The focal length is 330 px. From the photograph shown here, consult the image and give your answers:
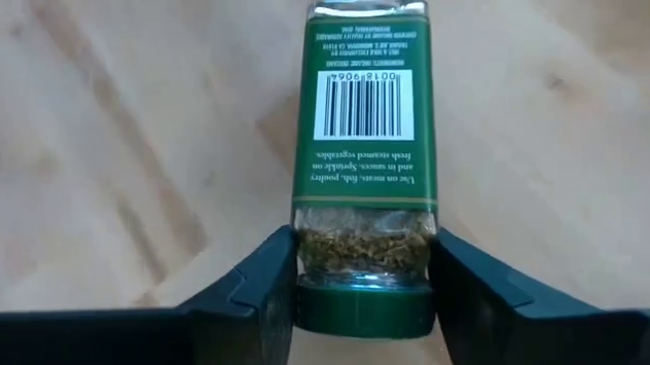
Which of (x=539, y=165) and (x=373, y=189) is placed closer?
(x=373, y=189)

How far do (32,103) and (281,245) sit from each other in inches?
7.02

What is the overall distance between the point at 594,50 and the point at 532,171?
6.1 centimetres

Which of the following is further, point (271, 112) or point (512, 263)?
point (271, 112)

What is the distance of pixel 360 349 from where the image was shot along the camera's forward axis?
0.400ft

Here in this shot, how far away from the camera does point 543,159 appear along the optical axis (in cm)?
12.9

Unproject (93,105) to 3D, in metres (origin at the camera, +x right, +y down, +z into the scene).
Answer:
(-0.118, -0.039, 0.171)

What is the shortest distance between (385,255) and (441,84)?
90 mm

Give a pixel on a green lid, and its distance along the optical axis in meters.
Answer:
(365, 309), 0.085 meters

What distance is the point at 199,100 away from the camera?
162mm

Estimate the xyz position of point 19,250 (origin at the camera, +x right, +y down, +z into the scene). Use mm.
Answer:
(-141, 31, 155)

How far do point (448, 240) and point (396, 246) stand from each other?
16 mm

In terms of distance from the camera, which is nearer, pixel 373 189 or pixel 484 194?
pixel 373 189

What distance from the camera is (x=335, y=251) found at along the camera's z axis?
91 millimetres

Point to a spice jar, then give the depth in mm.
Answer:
[363,151], 97 mm

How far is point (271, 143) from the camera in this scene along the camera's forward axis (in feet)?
0.491

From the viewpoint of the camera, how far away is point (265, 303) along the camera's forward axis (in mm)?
65

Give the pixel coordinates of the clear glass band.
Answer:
[310,249]

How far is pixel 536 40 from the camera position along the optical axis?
0.469 feet

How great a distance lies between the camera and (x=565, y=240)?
12.1cm
